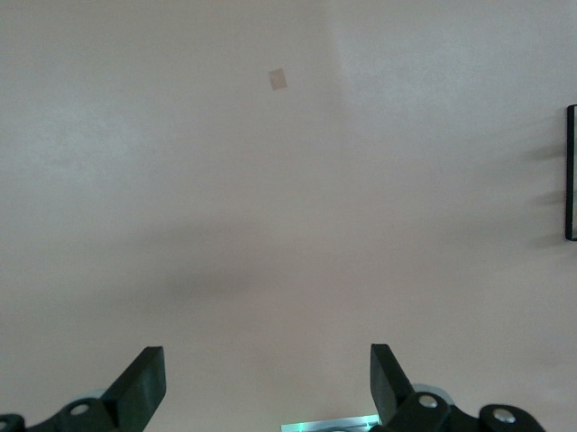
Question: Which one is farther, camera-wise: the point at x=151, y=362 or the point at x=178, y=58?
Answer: the point at x=178, y=58

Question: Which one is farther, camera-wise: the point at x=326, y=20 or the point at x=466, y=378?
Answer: the point at x=466, y=378

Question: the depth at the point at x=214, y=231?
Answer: 23.8 in

